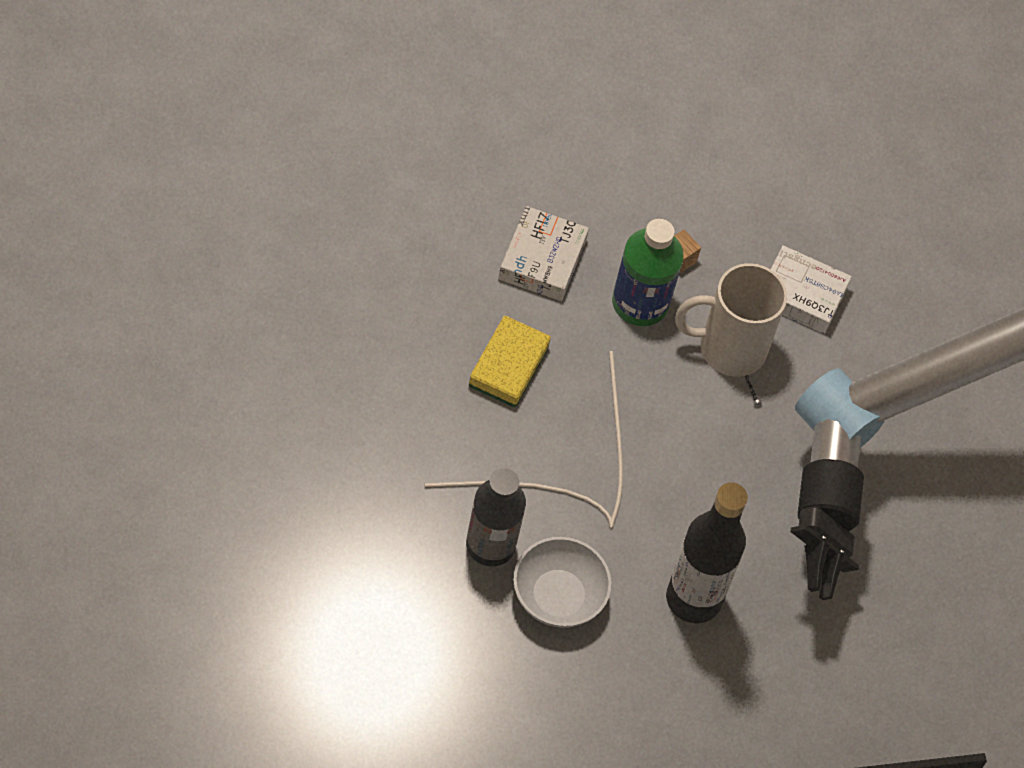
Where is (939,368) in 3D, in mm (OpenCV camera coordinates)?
(441, -16, 2841)

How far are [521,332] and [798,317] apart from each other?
12.36 inches

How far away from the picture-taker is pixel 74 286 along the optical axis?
2.980 meters

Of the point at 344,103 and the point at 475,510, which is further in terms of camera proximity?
the point at 344,103

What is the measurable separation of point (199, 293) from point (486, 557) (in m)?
0.443

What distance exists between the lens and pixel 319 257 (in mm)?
3030

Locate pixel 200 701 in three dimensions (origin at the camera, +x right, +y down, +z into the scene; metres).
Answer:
(-0.312, 0.318, 2.758)

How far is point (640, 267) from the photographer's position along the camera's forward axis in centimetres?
294.0

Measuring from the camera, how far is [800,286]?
304.4cm

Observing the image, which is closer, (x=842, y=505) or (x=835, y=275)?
(x=842, y=505)

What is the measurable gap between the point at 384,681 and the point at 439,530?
0.597 ft

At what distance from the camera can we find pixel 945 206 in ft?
10.339

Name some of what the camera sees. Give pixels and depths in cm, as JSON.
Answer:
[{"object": "bowl", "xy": [562, 582], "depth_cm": 286.0}, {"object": "box", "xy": [543, 253], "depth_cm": 303.1}]

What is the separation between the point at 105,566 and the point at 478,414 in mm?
432

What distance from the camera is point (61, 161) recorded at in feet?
10.031

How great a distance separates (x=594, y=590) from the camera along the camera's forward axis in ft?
9.357

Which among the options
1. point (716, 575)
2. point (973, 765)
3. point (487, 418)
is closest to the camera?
point (973, 765)

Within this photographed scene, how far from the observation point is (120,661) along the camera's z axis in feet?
9.088
